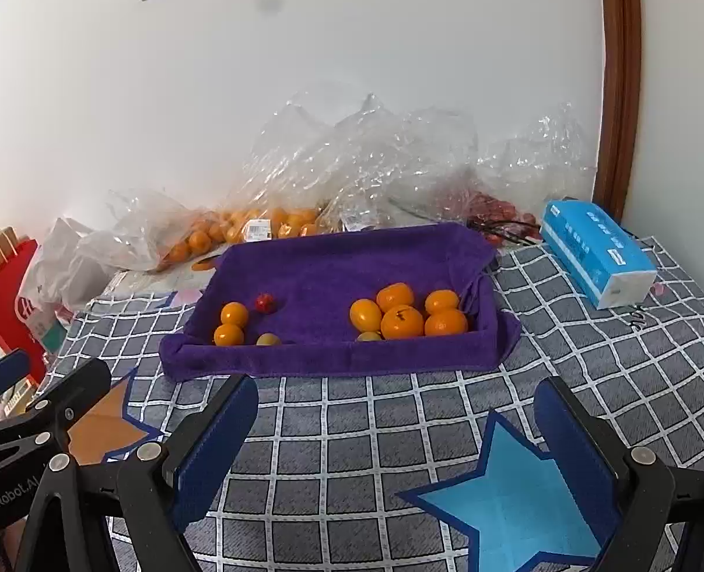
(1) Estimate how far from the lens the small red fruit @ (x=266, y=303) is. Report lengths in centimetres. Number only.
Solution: 41.7
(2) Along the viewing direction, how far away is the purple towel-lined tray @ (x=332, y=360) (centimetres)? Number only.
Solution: 33.2
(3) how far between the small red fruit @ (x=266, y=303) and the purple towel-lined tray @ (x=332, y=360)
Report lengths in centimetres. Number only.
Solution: 12.8
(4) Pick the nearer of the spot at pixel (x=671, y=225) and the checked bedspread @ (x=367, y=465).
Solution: checked bedspread @ (x=367, y=465)
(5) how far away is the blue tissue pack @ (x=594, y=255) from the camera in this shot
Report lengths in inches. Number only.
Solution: 13.0
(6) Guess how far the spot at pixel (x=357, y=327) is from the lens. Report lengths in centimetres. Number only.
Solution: 37.1
